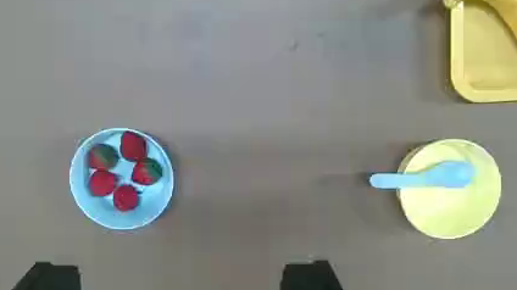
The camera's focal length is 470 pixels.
> Measured side to side, is the blue bowl @ (101, 210) larger than 8 inches?
Options: Yes | No
No
> In this picture, how far from the camera is the blue bowl @ (101, 210)?
Options: 10 inches | 22 inches
22 inches
